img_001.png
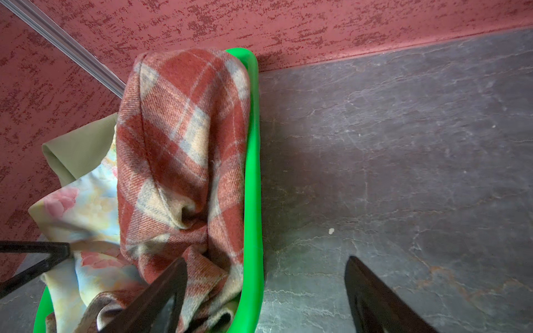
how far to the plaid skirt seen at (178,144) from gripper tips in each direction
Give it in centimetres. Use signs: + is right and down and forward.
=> (-8.3, -1.7, +11.6)
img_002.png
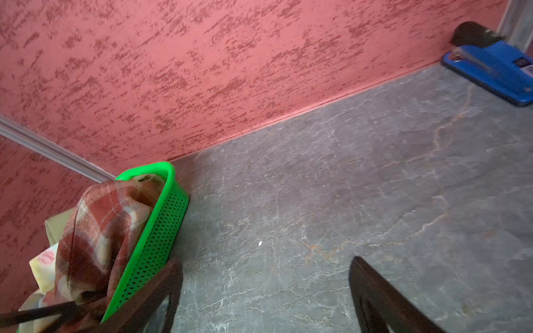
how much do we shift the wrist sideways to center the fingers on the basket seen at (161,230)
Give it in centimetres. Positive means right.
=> -20.6
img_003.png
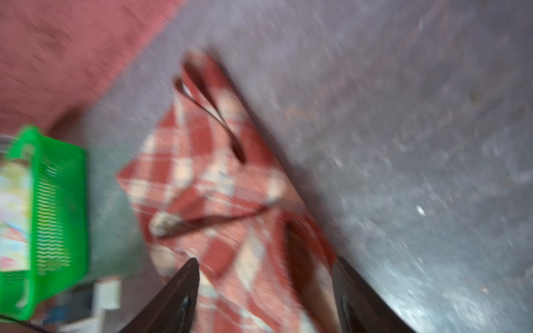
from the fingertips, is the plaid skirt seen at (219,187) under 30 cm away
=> yes
